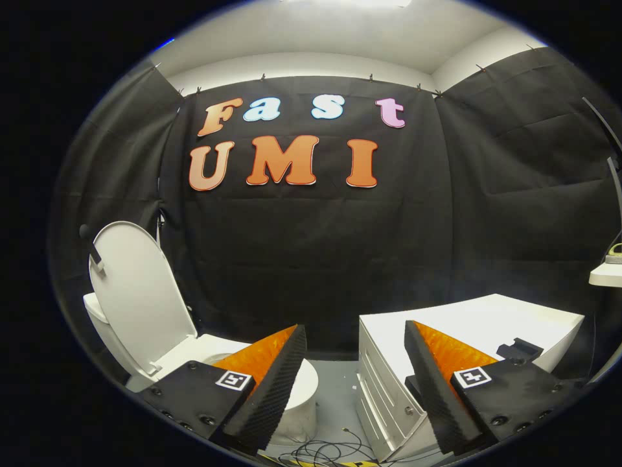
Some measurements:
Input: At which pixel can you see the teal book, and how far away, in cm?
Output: No teal book in view, so I can't say.
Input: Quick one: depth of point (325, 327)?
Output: 114.2 centimetres
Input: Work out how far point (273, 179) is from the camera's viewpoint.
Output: 112.2 centimetres
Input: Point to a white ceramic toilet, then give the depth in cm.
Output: (310, 389), 40.2 centimetres
